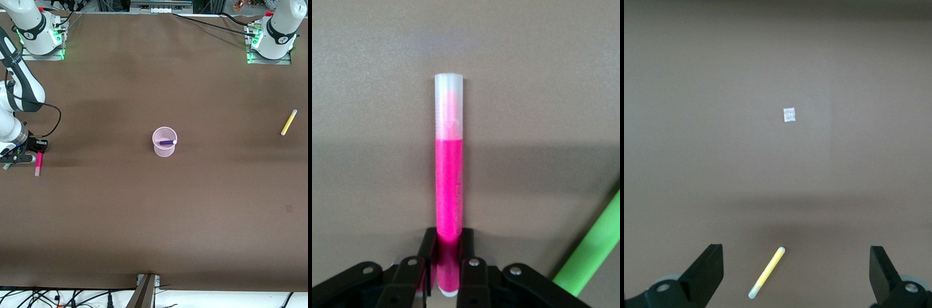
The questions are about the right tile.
> how should the end effector move to reach the small white scrap seen at (789, 115), relative to itself
[centimeters]
left 4.1 centimetres / up 11.8 centimetres / forward 39.4 centimetres
> what's the side-to-side gap from the fingers to the yellow pen seen at (766, 273)
[centimeters]
left 9.4 centimetres
> How far does the hand need to go straight ahead to be even with the yellow pen seen at (766, 273)? [centimeters]
~36.6 centimetres
> Give the vertical distance between the gripper's pointing direction and the yellow pen seen at (766, 273) in the hand-mounted camera view. [centimeters]
down 23.0 centimetres
